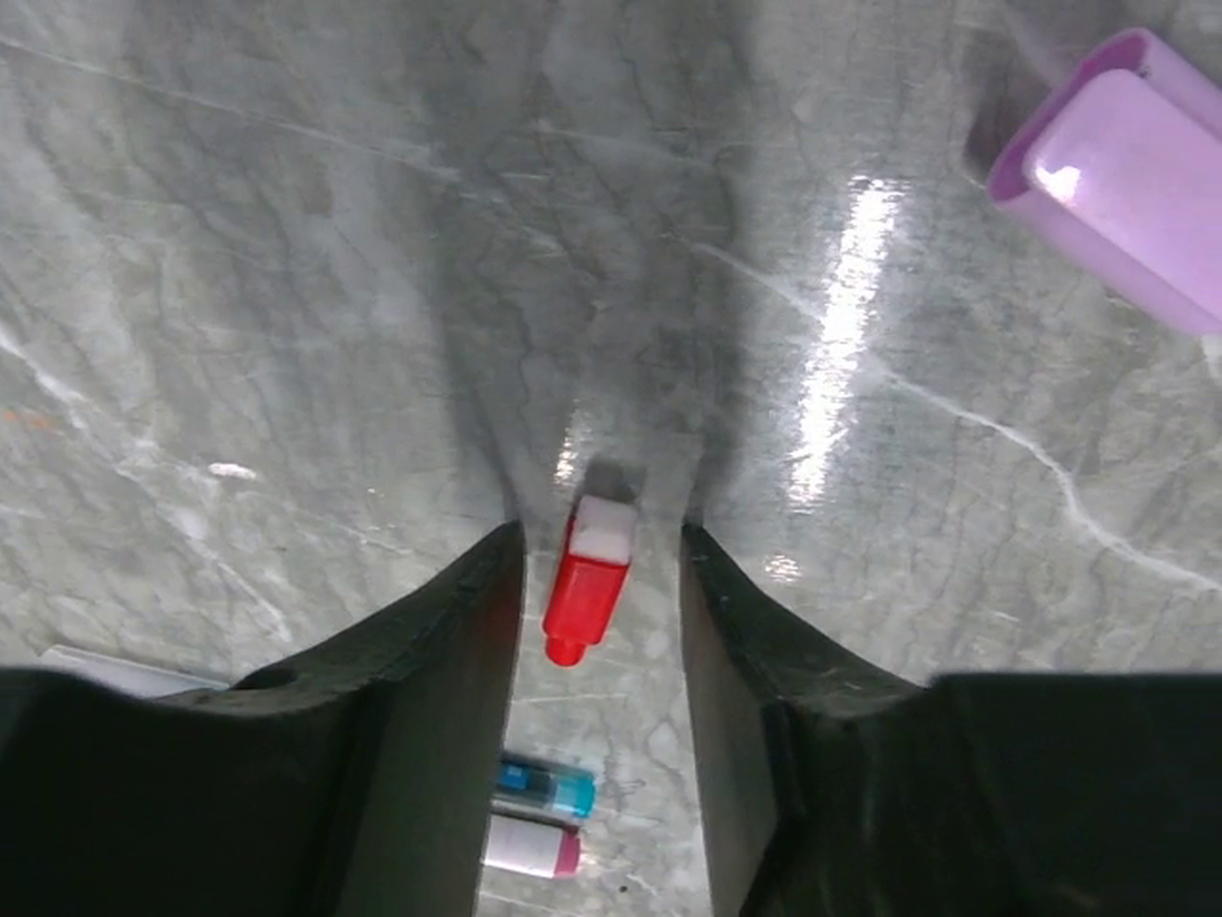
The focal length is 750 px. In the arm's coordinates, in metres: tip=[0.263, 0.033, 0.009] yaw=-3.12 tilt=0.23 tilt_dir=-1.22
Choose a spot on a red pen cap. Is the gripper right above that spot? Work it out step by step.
Red pen cap: at (585, 581)
Where the gripper would land: (598, 547)
Error right in the picture ~ -0.001 m
Error up in the picture ~ 0.000 m
Picture right, in the arm's axes = (cos(yaw), sin(yaw)) = (cos(-3.12), sin(-3.12)) = (-1.000, -0.022)
Picture up, in the arm's axes = (-sin(yaw), cos(yaw)) = (0.022, -1.000)
Move = error right * picture right + error up * picture up = -0.001 * (-1.000, -0.022) + 0.000 * (0.022, -1.000) = (0.001, 0.000) m
Goal = tip + move = (0.263, 0.033) + (0.001, 0.000) = (0.264, 0.033) m
Distance to move = sqrt(0.001**2 + 0.000**2) = 0.001 m
Lined up (within 0.02 m)? 0.001 < 0.02, so yes
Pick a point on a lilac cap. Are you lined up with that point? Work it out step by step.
Lilac cap: at (1131, 169)
Where the gripper would land: (598, 547)
Error right in the picture ~ 0.067 m
Error up in the picture ~ 0.079 m
Picture right, in the arm's axes = (cos(yaw), sin(yaw)) = (cos(-3.12), sin(-3.12)) = (-1.000, -0.022)
Picture up, in the arm's axes = (-sin(yaw), cos(yaw)) = (0.022, -1.000)
Move = error right * picture right + error up * picture up = 0.067 * (-1.000, -0.022) + 0.079 * (0.022, -1.000) = (-0.065, -0.080) m
Goal = tip + move = (0.263, 0.033) + (-0.065, -0.080) = (0.198, -0.047) m
Distance to move = sqrt((-0.065)**2 + (-0.080)**2) = 0.103 m
Lined up (within 0.02 m)? 0.103 >= 0.02, so no
